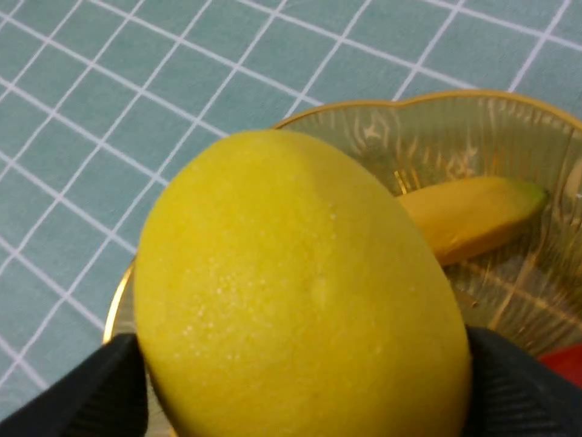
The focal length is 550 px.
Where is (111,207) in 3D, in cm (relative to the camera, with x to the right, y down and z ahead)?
(-10.7, -0.6, 32.4)

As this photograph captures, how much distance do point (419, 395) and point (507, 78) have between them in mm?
271

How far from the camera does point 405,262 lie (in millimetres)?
95

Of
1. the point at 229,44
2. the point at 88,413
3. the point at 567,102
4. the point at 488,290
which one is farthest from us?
the point at 229,44

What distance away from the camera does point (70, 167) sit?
1.121 ft

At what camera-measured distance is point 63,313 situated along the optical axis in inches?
11.86

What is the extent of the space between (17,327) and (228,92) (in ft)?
0.611

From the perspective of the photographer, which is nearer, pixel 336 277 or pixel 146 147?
pixel 336 277

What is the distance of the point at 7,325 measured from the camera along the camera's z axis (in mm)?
305

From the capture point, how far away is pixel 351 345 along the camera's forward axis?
3.27 inches

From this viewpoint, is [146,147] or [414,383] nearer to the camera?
[414,383]

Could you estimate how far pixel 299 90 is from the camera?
0.339m

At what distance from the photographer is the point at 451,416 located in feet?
0.307

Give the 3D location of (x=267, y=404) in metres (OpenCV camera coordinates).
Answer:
(-0.004, 0.028, 0.083)

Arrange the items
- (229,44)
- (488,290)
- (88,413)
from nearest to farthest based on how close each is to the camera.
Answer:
(88,413) → (488,290) → (229,44)

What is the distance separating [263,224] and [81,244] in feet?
0.840

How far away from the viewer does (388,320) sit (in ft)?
0.282

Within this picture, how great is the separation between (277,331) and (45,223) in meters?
0.286

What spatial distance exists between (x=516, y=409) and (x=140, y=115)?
0.310 meters

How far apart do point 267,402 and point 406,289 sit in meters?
0.029

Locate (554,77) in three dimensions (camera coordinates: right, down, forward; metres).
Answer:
(0.145, -0.078, 0.311)

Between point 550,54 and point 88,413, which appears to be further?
point 550,54

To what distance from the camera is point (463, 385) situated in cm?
9.7
